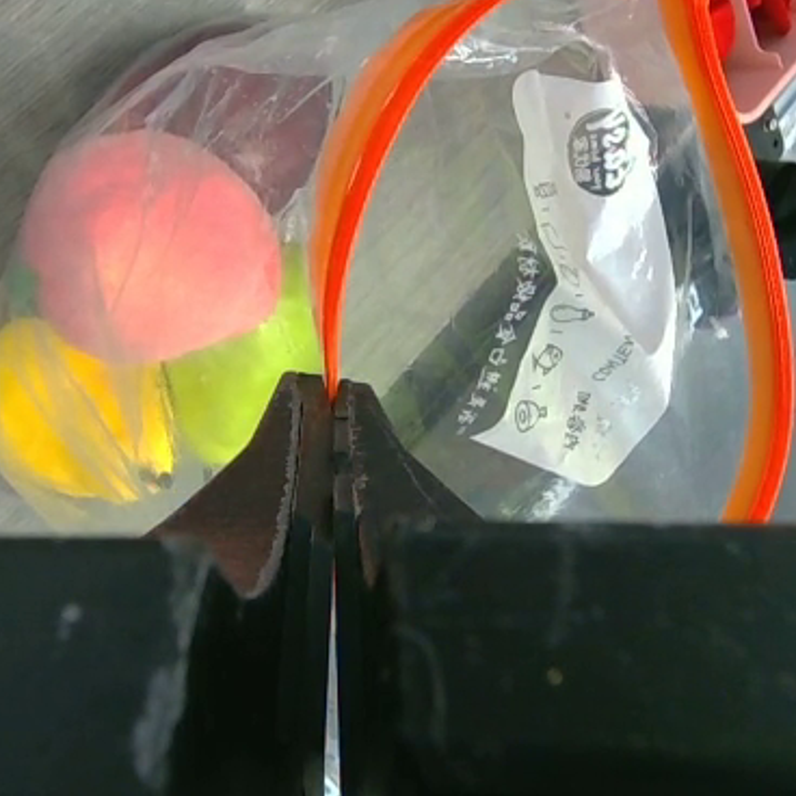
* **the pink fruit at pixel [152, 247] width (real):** 7 centimeters
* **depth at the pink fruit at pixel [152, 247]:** 24 centimeters
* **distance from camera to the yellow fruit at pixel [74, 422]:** 27 centimeters
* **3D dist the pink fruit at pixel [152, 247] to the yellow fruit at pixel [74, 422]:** 7 centimeters
